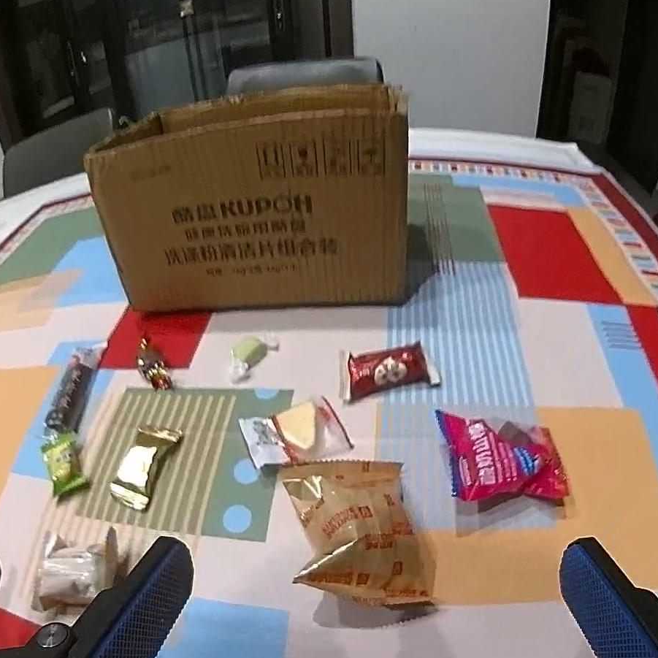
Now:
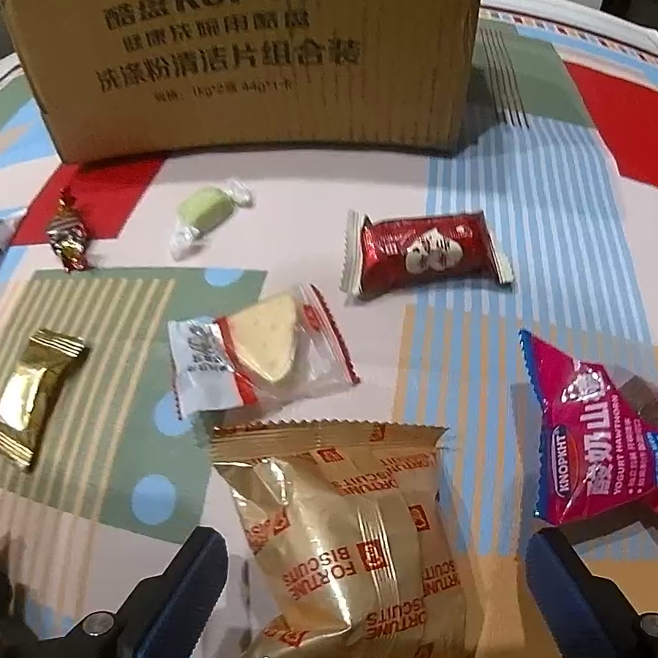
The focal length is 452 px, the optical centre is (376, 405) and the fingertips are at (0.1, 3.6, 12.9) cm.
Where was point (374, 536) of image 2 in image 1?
[366, 504]
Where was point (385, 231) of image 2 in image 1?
[362, 361]
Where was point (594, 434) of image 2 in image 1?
[481, 454]
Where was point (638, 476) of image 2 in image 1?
[511, 470]
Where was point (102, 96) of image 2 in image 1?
[168, 267]
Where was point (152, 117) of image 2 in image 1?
[204, 285]
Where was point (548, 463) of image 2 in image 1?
[458, 473]
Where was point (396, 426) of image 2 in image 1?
[375, 462]
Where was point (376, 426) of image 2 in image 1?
[364, 463]
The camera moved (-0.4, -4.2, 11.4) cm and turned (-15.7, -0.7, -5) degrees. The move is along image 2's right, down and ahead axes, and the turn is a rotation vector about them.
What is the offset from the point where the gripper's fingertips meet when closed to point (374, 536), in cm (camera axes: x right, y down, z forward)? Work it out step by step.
In image 1: (366, 504)
Lens distortion: small
With the camera's turn undone = (366, 504) rotated by (15.7, 0.7, 5) degrees = (369, 378)
Shift in y = 378 - 536 = -158 px
Pixels from centre = 378 - 405 = -27 px
Depth = (focal length * move down - pixels from centre * move ahead) / shift = (452 * (-4.2) - (-27) * 11.4) / (-158) = (-1898.4 - (-307.8)) / (-158) = -1590.6 / (-158) = 10.1 cm
Right of the camera = (x - centre x) * depth / focal length = (374 - 376) * 10.1 / 452 = 0.0 cm
Down from the camera = (y - centre y) * depth / focal length = (536 - 405) * 10.1 / 452 = 2.9 cm
Offset = (right, down, depth) - fingertips = (0.0, 2.9, 10.1) - (0.1, 3.6, 12.9) = (-0.1, -0.7, -2.8) cm
Between the fingers? maybe
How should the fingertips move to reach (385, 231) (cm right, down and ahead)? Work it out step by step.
In image 1: (362, 361)
Lens distortion: small
With the camera's turn undone = (362, 361) rotated by (15.7, 0.7, 5) degrees = (377, 228)
Shift in x = 377 - 385 = -8 px, too small to triangulate
Estimated depth: about 15.6 cm
Right of the camera: about 0.3 cm
Down from the camera: about -6.4 cm
Offset = (right, down, depth) - fingertips = (0.3, -6.4, 15.6) - (0.1, 3.6, 12.9) = (0.2, -10.0, 2.7) cm
Between the fingers? no
